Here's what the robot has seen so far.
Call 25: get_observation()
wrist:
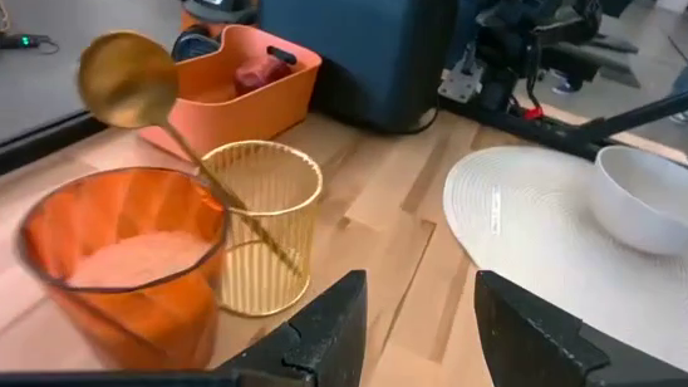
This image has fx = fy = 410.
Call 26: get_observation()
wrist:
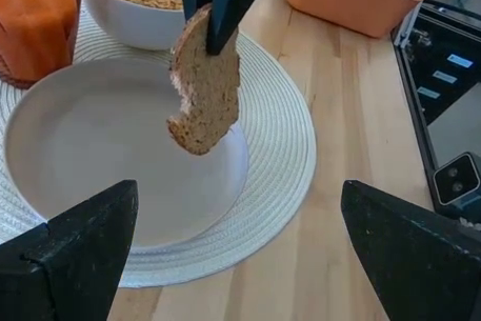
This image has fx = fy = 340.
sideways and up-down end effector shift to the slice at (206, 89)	left 13 millimetres and up 7 millimetres
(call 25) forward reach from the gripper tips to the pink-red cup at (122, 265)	97 millimetres
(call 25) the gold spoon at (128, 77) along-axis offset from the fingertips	122 millimetres
